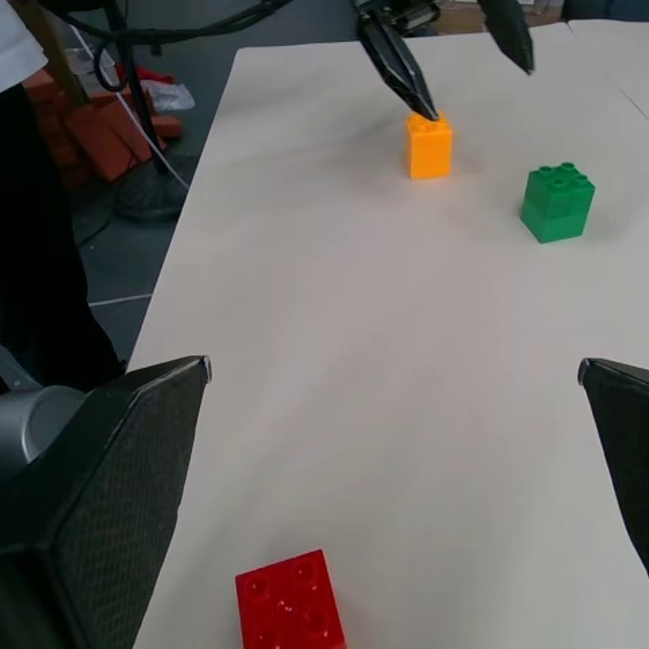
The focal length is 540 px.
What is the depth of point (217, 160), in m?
0.45
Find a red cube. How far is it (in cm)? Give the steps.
Location: (287, 609)
Edge pixels: (241, 621), (333, 598)
Apparent size = √((333 - 241)² + (621 - 598)²) = 95 px
Real size ≈ 2.9 cm
Distance = focal length × real size / apparent size = 540 × 2.9 / 95 = 16.5 cm
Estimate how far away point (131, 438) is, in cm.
6.8
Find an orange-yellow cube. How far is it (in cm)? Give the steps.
Location: (429, 138)
Edge pixels: (429, 121), (429, 177)
Apparent size = 177 - 121 = 56 px
Real size ≈ 4.1 cm
Distance = focal length × real size / apparent size = 540 × 4.1 / 56 = 39.5 cm
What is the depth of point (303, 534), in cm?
21.6
